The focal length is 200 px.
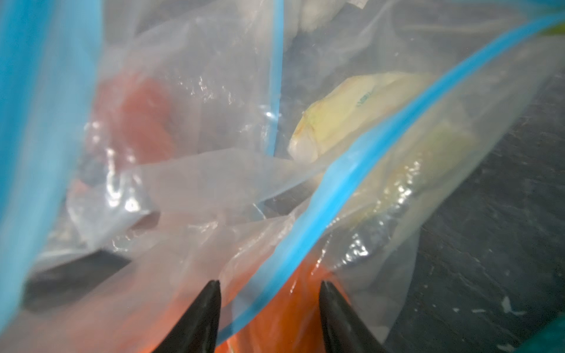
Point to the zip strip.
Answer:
[352, 170]

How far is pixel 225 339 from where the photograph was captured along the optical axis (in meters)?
0.08

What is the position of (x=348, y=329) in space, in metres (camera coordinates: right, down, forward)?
(0.022, 0.043, 0.059)

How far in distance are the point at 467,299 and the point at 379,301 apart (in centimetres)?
5.7

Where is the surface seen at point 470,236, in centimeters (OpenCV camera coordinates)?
(14.7, 4.2, 14.8)

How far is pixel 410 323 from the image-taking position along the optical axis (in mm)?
139

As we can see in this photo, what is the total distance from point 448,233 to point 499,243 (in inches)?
1.21

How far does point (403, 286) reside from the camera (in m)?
0.15

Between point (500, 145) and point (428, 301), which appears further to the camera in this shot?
point (500, 145)

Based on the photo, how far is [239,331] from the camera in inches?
3.15

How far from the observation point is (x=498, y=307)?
13.2 centimetres

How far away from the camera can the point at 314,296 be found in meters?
0.09

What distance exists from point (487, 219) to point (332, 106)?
14.2cm

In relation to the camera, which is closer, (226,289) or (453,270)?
(226,289)

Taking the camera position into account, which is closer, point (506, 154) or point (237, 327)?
point (237, 327)

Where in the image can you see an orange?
(294,308)

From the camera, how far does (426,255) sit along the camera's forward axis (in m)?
0.15

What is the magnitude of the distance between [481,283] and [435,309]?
36 millimetres

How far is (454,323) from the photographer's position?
134 mm
